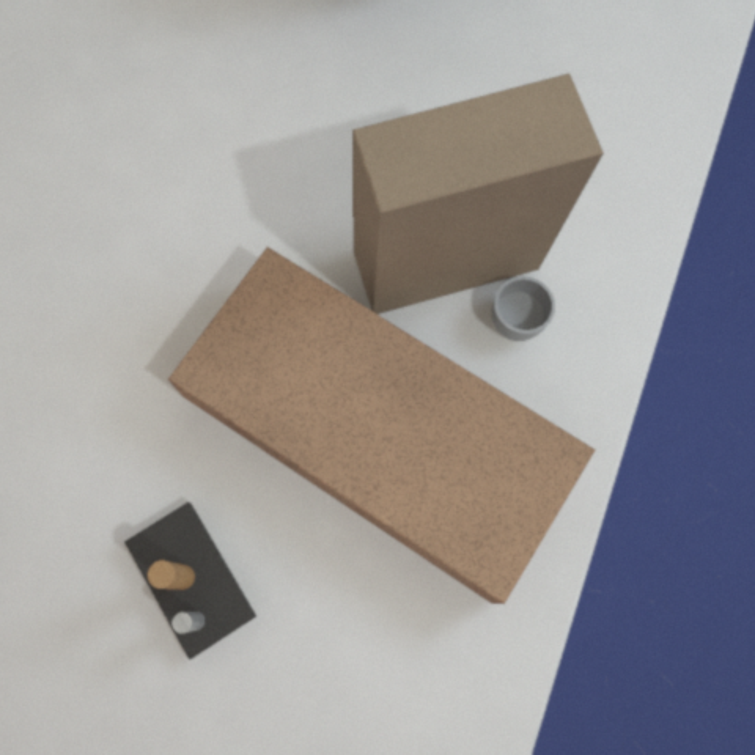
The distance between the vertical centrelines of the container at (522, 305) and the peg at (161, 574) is 0.225 m.
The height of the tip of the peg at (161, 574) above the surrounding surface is 0.046 m.
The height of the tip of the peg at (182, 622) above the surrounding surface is 0.033 m.
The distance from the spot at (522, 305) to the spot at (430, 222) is 0.114 m.
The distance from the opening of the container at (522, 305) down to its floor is 0.015 m.
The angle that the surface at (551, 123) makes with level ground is 0°.
